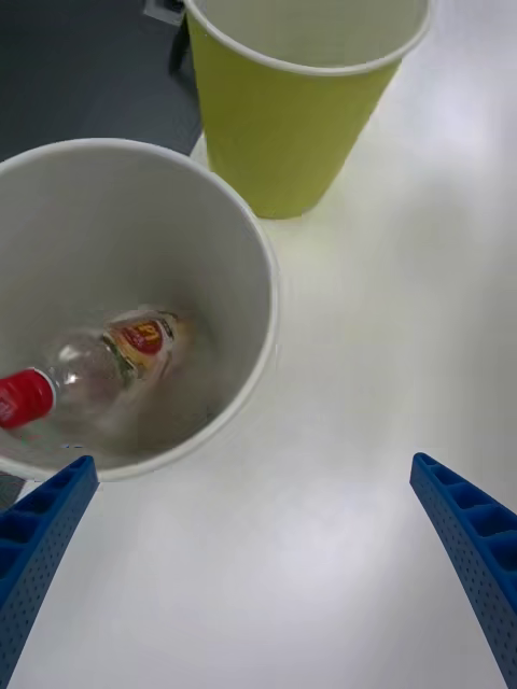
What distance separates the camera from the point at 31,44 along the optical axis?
1.527 meters

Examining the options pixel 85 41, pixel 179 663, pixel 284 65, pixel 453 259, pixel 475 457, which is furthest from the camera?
pixel 85 41

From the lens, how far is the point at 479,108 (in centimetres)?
61.2

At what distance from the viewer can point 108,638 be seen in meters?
0.385

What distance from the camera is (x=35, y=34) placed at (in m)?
1.540

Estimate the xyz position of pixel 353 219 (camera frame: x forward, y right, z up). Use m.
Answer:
(0.537, 0.123, 0.163)

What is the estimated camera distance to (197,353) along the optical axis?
0.434 metres

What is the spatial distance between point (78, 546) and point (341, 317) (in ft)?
1.203

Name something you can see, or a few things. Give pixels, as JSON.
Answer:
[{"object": "plastic bottle", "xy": [102, 361]}]

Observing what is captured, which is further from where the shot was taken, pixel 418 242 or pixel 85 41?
pixel 85 41

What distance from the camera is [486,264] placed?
0.538 meters

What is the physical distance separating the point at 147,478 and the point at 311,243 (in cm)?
33.0

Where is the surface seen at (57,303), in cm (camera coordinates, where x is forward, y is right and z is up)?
(35.8, -16.9, 3.7)

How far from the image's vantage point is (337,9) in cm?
42.0

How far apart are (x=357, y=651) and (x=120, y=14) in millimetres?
2061

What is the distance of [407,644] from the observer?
40.7 centimetres

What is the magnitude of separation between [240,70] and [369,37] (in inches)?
7.07
